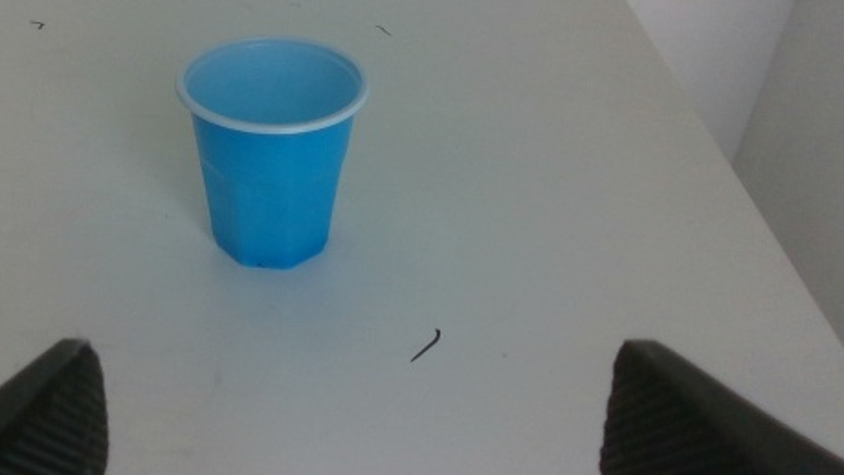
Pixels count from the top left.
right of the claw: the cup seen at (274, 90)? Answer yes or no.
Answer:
no
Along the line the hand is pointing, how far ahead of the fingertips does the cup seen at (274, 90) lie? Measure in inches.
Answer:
The cup seen at (274, 90) is 9.3 inches ahead.
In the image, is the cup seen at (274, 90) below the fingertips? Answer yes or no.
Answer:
No.
